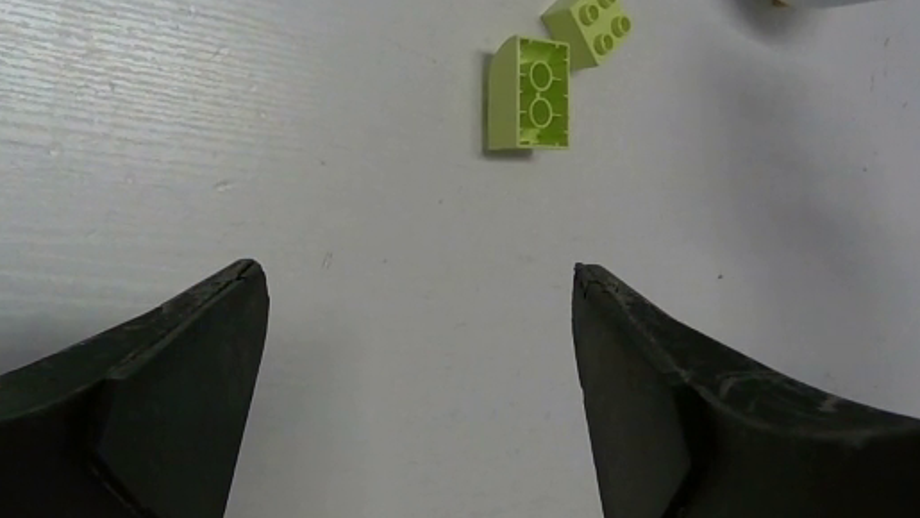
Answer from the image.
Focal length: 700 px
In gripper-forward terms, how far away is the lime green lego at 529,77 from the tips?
About 0.150 metres
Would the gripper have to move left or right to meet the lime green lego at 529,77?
Right
